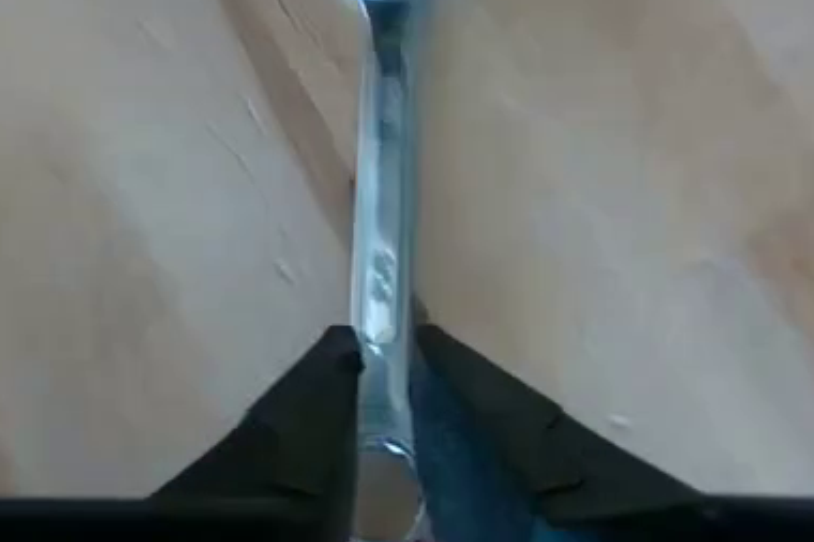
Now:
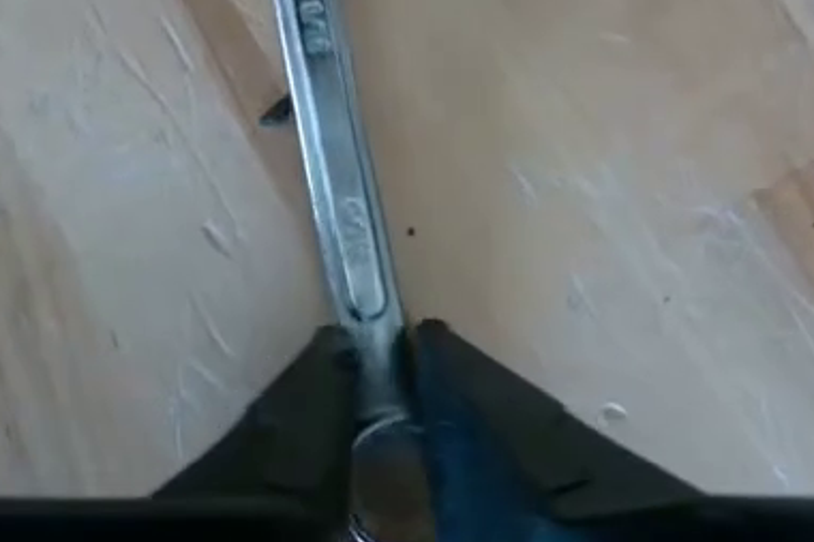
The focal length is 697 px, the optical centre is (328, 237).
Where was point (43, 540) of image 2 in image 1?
on the gripper
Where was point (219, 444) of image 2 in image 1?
on the gripper
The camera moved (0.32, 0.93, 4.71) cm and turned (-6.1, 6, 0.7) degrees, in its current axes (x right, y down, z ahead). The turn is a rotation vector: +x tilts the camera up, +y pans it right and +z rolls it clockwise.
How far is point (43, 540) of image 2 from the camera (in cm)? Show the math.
Match in image 1: it moves with the camera, so can't triangulate
Depth by eye: about 3.5 cm
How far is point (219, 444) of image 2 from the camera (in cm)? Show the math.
Match in image 1: it moves with the camera, so can't triangulate
Depth by eye: about 6.7 cm
